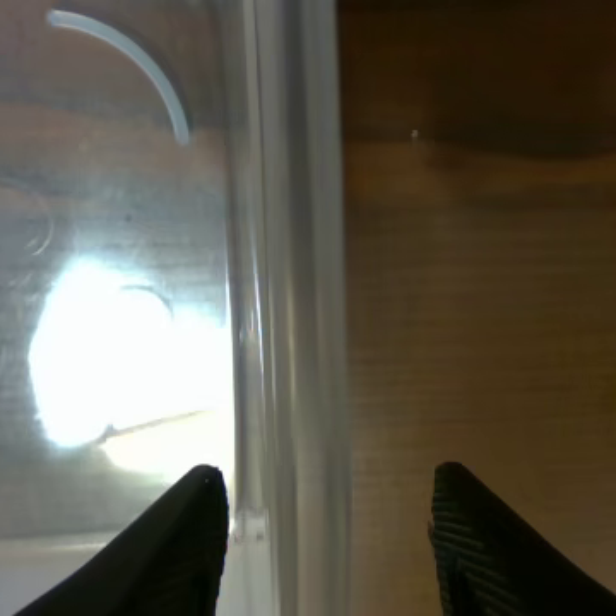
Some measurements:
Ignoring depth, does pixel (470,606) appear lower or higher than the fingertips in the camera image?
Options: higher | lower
lower
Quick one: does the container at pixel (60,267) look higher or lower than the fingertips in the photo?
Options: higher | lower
higher
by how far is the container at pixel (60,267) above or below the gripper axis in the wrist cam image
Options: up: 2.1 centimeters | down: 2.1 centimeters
up: 2.1 centimeters
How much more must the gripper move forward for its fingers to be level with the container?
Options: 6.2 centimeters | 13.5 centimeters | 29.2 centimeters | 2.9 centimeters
6.2 centimeters
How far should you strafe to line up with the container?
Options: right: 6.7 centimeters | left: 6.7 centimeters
left: 6.7 centimeters
